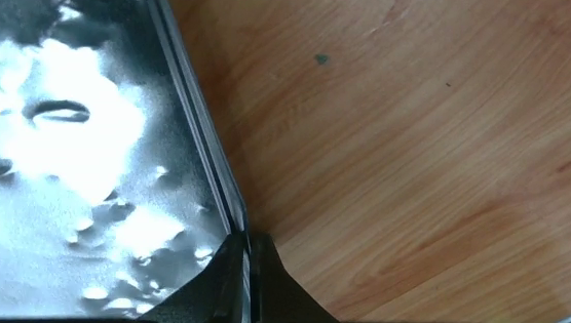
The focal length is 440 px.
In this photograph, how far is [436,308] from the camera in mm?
173

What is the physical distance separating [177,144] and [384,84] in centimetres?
6.2

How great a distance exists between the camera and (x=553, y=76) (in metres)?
0.13

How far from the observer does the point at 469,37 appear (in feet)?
0.40

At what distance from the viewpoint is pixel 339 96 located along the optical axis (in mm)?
128

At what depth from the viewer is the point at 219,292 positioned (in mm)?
92

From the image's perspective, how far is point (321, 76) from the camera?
12.4 centimetres

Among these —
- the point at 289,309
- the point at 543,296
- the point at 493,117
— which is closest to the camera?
the point at 289,309

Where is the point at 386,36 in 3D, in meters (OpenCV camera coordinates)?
(0.027, -0.033, 0.121)

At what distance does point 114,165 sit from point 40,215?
1.24 inches

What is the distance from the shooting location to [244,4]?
0.374 ft

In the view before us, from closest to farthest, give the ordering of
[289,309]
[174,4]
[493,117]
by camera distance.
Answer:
[289,309]
[174,4]
[493,117]

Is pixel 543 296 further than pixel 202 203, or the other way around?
pixel 543 296

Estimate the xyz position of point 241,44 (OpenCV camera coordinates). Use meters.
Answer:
(-0.012, -0.031, 0.119)

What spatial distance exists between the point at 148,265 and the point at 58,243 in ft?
0.10

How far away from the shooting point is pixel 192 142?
0.13 m

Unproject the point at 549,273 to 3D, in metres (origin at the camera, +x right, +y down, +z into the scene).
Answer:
(0.100, 0.042, 0.168)

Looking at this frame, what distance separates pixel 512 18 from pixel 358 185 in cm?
6.2

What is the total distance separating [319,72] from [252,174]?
38 millimetres

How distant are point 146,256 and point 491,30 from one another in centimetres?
12.6

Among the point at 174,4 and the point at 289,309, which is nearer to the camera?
the point at 289,309

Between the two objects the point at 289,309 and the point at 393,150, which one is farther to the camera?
the point at 393,150

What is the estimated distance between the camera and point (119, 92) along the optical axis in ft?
0.39
